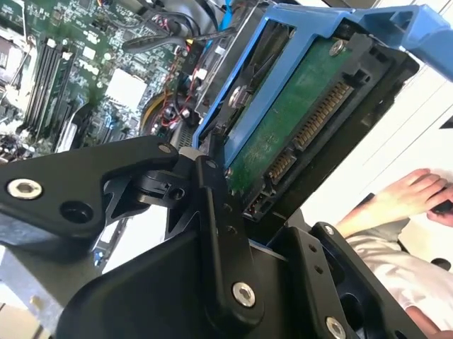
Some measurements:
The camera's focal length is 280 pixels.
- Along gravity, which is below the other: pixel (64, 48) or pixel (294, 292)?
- pixel (64, 48)
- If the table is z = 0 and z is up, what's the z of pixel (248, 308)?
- 355 millimeters
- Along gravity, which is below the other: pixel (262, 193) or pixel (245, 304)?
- pixel (262, 193)
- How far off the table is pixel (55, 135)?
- 0 millimeters
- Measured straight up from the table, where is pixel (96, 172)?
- 321 millimeters
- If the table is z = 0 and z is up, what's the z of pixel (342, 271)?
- 325 millimeters
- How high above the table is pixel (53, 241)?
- 345 millimeters
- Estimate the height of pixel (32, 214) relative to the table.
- 343 millimeters
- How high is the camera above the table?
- 390 millimeters
